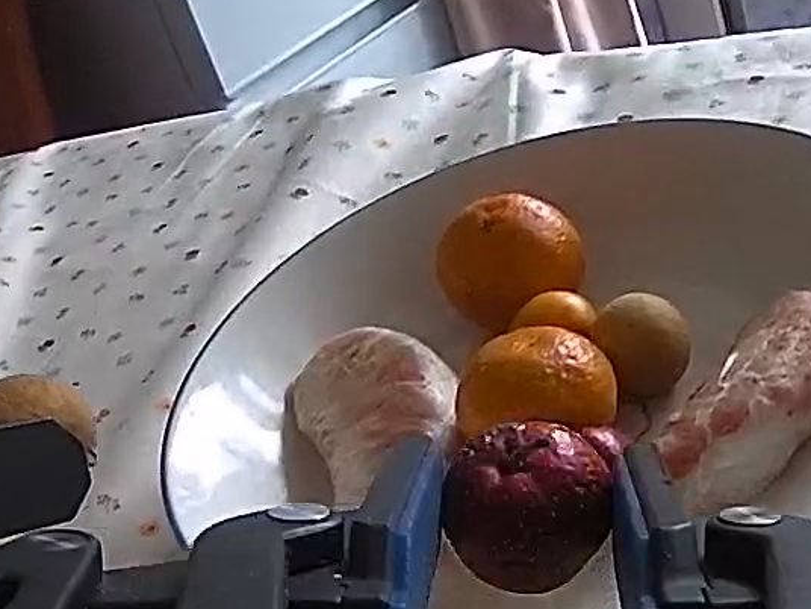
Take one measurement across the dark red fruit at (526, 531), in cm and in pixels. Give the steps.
Actual size ≈ 2.1 cm
Edge pixels: (520, 594), (537, 422)
Size in pixels = √((537 - 520)² + (594 - 422)²) = 173 px
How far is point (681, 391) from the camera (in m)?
0.291
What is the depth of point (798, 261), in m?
0.307
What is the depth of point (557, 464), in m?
0.127
